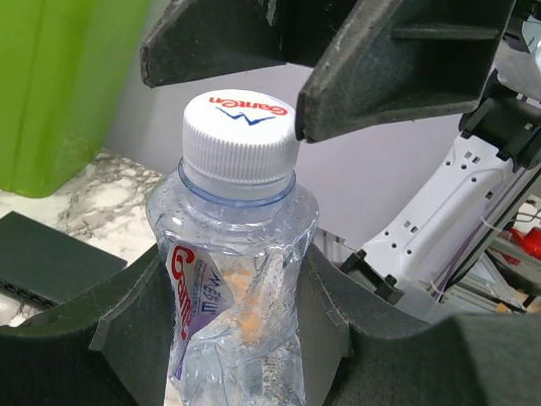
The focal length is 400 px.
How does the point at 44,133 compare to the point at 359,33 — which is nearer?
the point at 359,33

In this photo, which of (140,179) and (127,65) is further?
(140,179)

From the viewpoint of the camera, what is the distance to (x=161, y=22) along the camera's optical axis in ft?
0.387

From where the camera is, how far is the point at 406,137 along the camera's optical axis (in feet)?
2.422

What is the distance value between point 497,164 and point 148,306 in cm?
45.6

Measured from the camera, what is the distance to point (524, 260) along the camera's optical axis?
1.307 m

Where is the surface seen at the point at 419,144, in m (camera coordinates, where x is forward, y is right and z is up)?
(0.742, 0.275, 0.109)

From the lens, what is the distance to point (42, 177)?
21.38 inches

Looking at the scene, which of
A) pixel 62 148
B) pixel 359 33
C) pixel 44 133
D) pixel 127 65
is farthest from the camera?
pixel 127 65

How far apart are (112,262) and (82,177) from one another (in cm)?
23.1

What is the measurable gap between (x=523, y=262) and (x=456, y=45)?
4.706 feet

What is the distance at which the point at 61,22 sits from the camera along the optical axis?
0.428 m

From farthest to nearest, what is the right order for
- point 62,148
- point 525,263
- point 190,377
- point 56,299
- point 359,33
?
point 525,263 → point 62,148 → point 56,299 → point 190,377 → point 359,33

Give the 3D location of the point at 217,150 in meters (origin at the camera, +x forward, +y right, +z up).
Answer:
(0.094, -0.013, 0.013)

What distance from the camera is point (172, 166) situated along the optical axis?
79.8cm

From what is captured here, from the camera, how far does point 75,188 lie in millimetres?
615

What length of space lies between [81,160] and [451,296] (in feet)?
2.578

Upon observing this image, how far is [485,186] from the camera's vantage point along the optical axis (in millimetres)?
460

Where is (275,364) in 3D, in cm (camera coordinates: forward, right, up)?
(13.1, 0.2, -5.3)

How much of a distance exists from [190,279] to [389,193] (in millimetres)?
729

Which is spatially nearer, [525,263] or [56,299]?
[56,299]

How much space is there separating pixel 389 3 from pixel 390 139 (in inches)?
26.87

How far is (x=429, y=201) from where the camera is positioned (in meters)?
0.476
